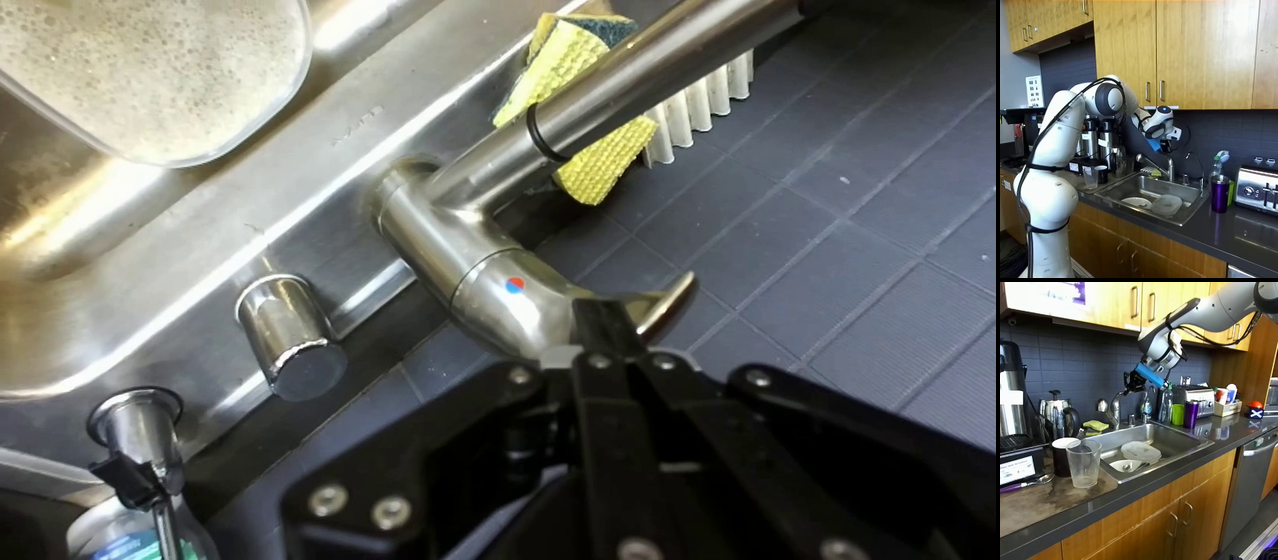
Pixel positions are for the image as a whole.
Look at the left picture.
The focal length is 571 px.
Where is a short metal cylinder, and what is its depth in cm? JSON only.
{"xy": [288, 334], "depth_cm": 30.3}
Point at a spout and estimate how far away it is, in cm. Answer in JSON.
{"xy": [622, 81], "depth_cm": 22.0}
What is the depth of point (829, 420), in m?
0.11
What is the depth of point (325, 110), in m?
0.37
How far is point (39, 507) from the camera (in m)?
0.35
